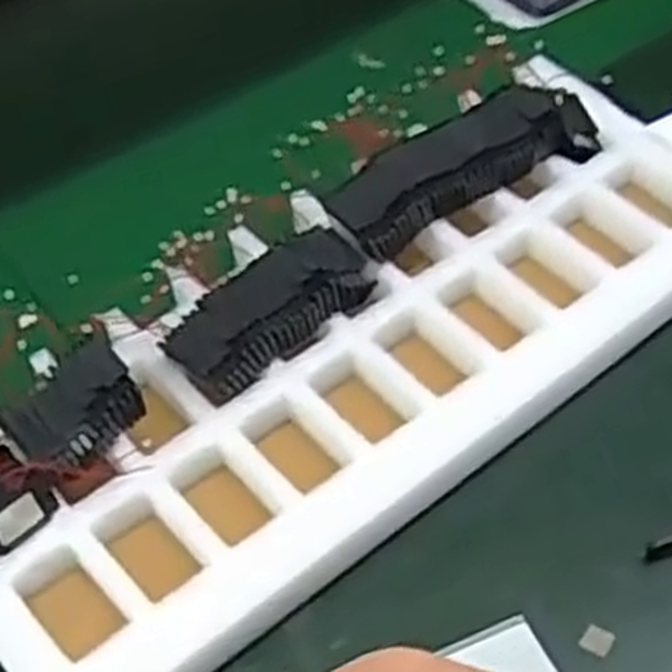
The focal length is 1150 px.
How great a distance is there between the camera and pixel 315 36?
33.26 inches

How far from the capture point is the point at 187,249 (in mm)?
500

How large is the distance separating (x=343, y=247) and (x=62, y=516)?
0.530 feet

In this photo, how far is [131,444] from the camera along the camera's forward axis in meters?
0.454

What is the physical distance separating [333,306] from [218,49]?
0.425 meters

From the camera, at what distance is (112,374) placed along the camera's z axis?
1.467 ft

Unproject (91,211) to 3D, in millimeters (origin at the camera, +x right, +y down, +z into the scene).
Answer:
(-121, -60, 588)

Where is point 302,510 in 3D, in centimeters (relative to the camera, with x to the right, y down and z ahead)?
(-1.3, 6.6, 42.9)

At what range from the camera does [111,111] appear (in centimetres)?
84.5

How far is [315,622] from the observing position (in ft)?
1.389

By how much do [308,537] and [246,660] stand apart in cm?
5.1

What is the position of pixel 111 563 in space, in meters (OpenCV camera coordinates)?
(-0.083, 0.085, 0.420)

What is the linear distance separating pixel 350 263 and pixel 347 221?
0.024 m

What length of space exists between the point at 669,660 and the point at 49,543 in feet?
0.763

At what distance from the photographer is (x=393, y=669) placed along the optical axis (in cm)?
31.3

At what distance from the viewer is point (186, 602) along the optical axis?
0.406 metres

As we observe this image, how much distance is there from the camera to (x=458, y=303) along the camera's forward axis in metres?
0.518
